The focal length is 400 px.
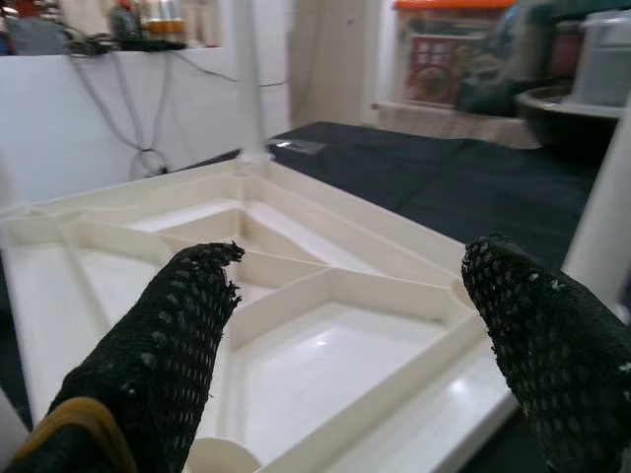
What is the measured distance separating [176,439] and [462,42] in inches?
40.98

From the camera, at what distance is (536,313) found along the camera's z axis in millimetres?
73

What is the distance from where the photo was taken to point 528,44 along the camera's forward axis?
86.9 centimetres

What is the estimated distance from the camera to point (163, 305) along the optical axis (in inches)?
2.72

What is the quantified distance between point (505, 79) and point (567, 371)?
0.974 m

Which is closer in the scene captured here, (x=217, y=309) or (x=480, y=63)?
(x=217, y=309)

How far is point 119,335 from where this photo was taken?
0.063 meters

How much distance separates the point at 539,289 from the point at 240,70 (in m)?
0.478

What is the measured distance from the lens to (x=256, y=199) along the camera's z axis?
47.5 cm

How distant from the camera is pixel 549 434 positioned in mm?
69

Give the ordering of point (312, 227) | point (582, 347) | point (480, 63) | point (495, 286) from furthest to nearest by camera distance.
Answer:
point (480, 63) → point (312, 227) → point (495, 286) → point (582, 347)

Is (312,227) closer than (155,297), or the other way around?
(155,297)

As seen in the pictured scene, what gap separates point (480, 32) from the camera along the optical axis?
0.918 meters

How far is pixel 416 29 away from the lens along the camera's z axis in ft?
3.330

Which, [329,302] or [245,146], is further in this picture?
[245,146]

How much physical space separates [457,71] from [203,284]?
3.264ft

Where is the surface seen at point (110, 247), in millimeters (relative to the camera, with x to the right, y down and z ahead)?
(-177, 14, 341)

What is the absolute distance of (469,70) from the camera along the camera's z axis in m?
0.914

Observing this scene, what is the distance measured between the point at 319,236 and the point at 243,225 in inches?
2.93

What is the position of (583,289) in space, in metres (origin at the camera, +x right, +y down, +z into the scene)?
(0.049, 0.011, 0.073)

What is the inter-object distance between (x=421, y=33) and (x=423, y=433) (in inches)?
39.55

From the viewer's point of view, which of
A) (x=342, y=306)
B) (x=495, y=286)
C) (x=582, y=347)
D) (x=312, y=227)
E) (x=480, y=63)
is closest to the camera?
(x=582, y=347)

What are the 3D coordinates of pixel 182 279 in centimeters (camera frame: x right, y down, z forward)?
(-2.6, 0.9, 7.9)
